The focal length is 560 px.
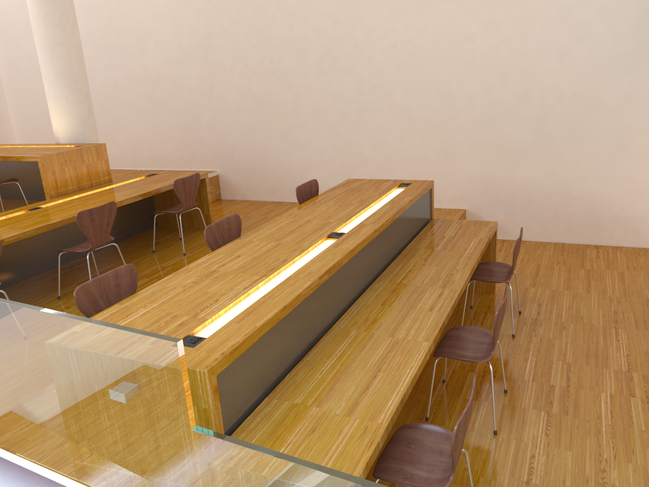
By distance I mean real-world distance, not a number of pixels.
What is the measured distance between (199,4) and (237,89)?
3.46 ft

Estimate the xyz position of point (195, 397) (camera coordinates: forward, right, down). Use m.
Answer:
(1.97, -0.45, 0.54)

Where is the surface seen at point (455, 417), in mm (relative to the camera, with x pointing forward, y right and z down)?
(3071, 715, 950)

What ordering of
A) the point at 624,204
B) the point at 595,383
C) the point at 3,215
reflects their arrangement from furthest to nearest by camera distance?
the point at 624,204
the point at 3,215
the point at 595,383

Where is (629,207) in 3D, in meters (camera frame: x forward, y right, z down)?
(5.39, 2.93, -0.34)

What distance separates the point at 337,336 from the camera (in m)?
2.76

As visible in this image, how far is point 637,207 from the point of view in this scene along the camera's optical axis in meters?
5.35

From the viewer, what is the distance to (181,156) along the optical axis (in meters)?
7.39

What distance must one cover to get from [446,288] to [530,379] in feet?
2.56

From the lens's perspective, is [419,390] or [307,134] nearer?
[419,390]

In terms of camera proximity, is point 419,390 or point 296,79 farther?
point 296,79

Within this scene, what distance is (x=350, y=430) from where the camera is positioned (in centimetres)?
205

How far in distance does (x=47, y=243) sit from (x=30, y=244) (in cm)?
17

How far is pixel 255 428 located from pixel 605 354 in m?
2.55

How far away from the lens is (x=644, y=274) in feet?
15.8

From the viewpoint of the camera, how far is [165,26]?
6.90 meters

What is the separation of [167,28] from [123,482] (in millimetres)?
6048

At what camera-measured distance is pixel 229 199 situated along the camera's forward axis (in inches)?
287

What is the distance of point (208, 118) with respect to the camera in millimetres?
7042

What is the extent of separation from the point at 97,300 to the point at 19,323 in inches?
18.0

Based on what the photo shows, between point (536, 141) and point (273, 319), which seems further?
point (536, 141)

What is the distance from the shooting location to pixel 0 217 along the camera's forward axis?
439 cm

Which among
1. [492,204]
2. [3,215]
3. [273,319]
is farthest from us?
[492,204]
